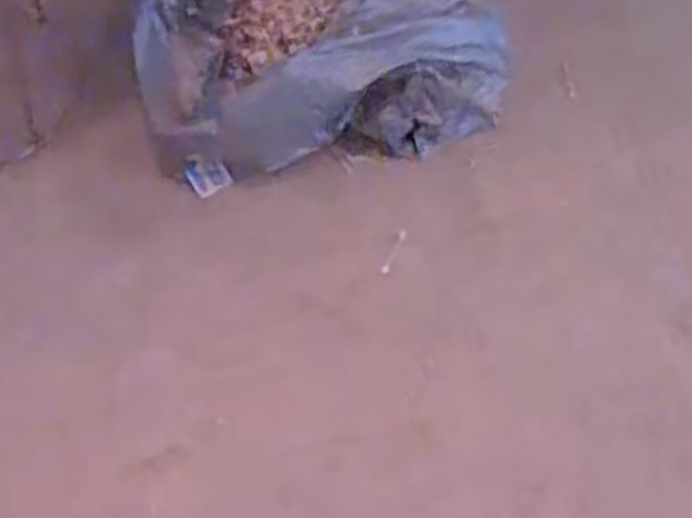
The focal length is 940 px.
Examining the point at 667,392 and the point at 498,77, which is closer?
the point at 667,392

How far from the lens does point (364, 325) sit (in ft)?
3.40

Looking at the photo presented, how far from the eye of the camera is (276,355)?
97.8 centimetres

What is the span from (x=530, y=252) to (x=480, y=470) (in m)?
0.30

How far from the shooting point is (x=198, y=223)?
113.8cm

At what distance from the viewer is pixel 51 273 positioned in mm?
1078

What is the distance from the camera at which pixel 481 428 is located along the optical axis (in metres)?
0.99

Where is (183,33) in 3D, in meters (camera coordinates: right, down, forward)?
(-0.224, -0.311, 1.283)

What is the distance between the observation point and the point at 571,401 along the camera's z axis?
40.25 inches

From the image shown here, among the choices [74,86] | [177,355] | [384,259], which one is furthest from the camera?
[74,86]

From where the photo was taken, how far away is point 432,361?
40.38 inches

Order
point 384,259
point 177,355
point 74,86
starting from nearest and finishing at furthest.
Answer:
point 177,355 < point 384,259 < point 74,86

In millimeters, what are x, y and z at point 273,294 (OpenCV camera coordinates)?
(-80, 39, 1035)

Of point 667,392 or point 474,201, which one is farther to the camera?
point 474,201

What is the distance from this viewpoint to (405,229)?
3.790ft

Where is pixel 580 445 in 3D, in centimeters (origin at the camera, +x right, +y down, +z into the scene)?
(24.0, 19.1, 99.3)

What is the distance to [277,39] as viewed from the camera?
4.231ft

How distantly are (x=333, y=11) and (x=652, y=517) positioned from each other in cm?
75.2

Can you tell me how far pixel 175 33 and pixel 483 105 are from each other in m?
0.43

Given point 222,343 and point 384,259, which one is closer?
point 222,343

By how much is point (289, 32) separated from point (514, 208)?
1.288 ft

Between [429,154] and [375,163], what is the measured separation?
0.07 meters

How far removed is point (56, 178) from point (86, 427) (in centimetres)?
38.0
